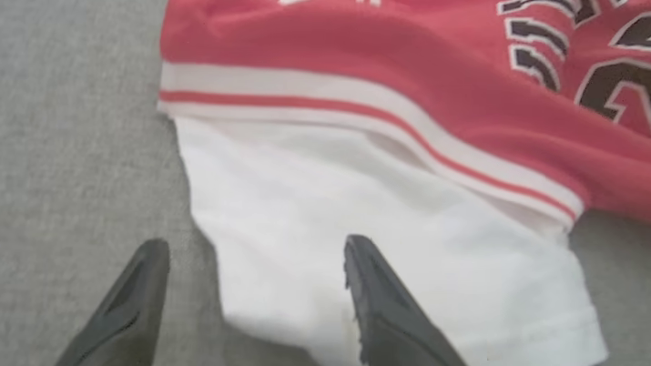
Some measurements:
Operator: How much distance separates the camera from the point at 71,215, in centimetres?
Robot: roughly 11.0 centimetres
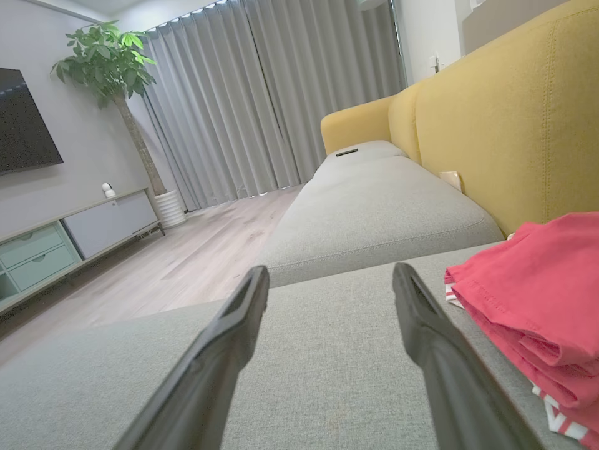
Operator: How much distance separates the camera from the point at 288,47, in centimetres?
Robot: roughly 352.2 centimetres
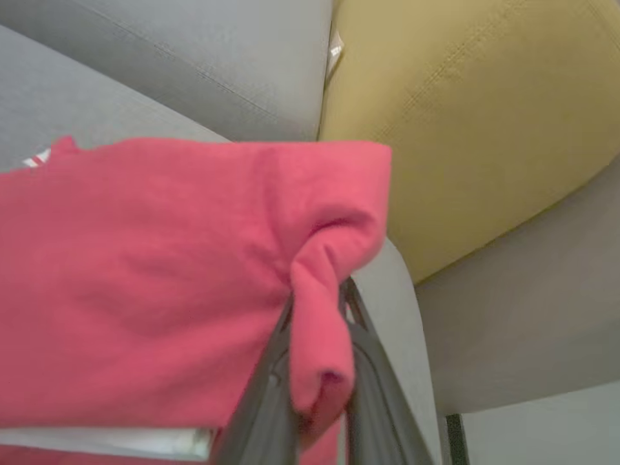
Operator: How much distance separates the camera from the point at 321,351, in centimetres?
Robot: roughly 6.2 centimetres
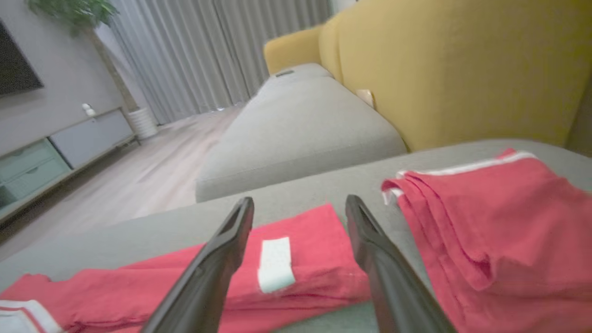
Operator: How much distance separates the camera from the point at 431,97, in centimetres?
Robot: roughly 44.6 centimetres
